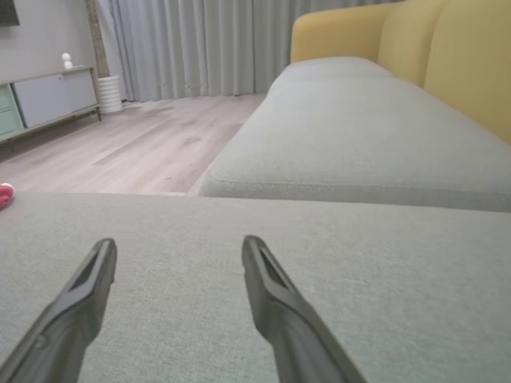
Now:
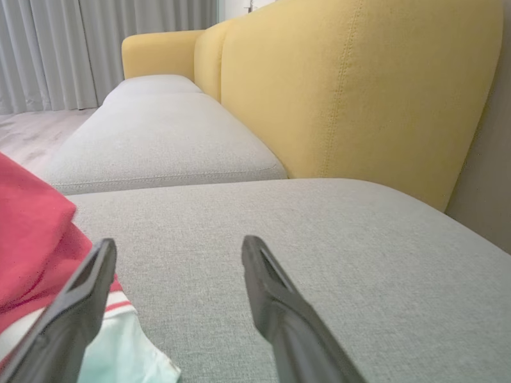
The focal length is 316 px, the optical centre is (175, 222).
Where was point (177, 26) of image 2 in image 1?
[360, 2]
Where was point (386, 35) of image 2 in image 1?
out of view
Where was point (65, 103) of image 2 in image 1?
[222, 89]
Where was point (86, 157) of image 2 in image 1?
[272, 153]
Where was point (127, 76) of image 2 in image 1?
[294, 59]
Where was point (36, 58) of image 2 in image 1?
[201, 44]
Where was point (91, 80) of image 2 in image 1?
[252, 65]
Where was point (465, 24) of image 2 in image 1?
out of view
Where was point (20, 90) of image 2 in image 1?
[181, 76]
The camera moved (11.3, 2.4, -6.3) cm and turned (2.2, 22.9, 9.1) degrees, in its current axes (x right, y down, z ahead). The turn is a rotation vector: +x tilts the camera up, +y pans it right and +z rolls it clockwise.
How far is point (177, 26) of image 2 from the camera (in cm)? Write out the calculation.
Match in image 1: (360, 2)
Lens distortion: too large to triangulate
Depth by eye ≈ 327.6 cm
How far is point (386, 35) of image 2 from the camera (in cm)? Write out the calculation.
Match in image 1: out of view, so can't triangulate
Depth by eye ≈ 49.0 cm
